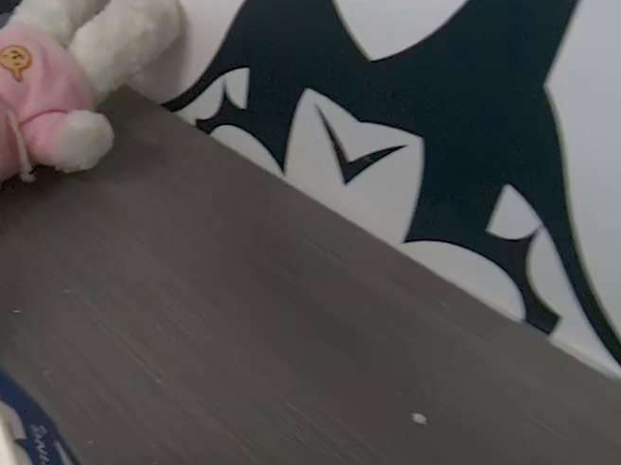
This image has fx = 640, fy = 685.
Compute the depth of pixel (230, 54) in camera coordinates. Measure in meters. Leave out the unit. 0.598
Is pixel (486, 271) more distant from the camera than 0.39 m? Yes
Say how much deeper pixel (321, 293) sits than pixel (508, 430). Measure in meters. Leave out the unit. 0.070
Say the depth of pixel (421, 112). Measure in meters. Leave out the unit. 0.502
From the camera, how far is pixel (586, 86)? Measure in meters. Leave out the unit. 0.432
Looking at this photo, what's the depth of pixel (500, 423)? Measure in meters. Leave out the unit. 0.426
How far is pixel (486, 271) from pixel (500, 423)? Measure in meters. Leave out the unit. 0.119
